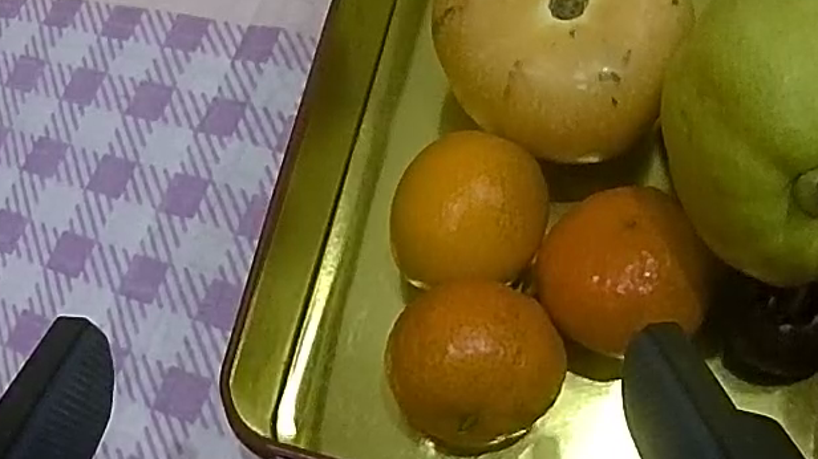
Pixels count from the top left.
Pick the larger one by real-world size: the green pear-like fruit located at (806, 120) or the pale orange round fruit located at (474, 360). green pear-like fruit
Which way in the image, up or down, should the robot move the green pear-like fruit located at (806, 120) to put it at the tan round fruit located at (562, 12)? up
Horizontal position check: is the green pear-like fruit located at (806, 120) right or left of the pale orange round fruit located at (474, 360) in the image? right
Using the green pear-like fruit located at (806, 120) as the anchor, say whether the tan round fruit located at (562, 12) is right or left of it in the image. left
To reach where the green pear-like fruit located at (806, 120) sits, must the tan round fruit located at (562, 12) move closer to the camera or farther from the camera? closer
On screen, is the pale orange round fruit located at (474, 360) positioned down or up compared with the green pear-like fruit located at (806, 120)? down
